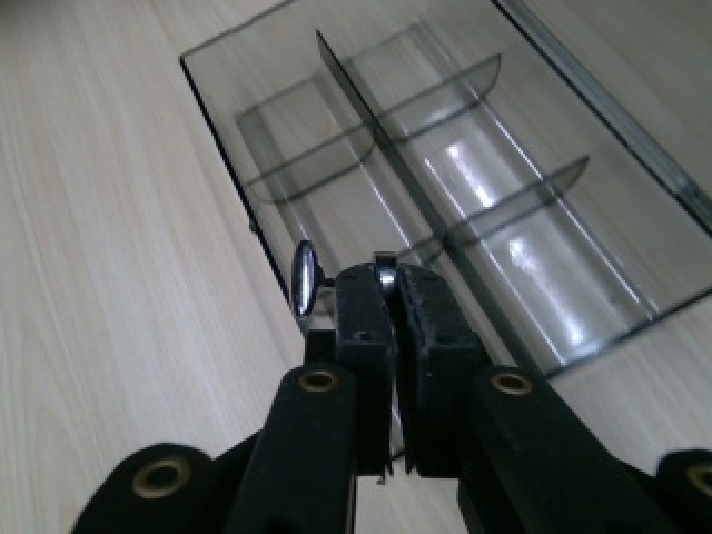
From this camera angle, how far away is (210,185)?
9.18 inches

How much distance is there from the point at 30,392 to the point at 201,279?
91 millimetres

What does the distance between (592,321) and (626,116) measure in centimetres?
9.4

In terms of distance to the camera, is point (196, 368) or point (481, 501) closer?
point (481, 501)

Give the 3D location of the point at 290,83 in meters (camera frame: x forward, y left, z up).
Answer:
(0.244, 0.034, 0.093)

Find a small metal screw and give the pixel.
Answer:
[305, 277]

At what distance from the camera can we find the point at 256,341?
0.662 ft

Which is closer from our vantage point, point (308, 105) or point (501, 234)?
point (501, 234)

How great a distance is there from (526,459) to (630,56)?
0.23 meters

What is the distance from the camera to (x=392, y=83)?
0.24m

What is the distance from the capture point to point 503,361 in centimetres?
18.5

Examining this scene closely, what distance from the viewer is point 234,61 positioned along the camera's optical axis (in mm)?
217

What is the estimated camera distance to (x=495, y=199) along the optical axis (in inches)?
8.17

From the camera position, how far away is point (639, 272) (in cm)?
18.9

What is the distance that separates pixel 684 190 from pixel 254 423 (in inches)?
6.65

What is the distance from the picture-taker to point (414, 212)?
0.21 m

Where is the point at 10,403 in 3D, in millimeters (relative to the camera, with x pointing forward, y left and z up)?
(208, 154, -61)

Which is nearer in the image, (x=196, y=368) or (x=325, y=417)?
(x=325, y=417)
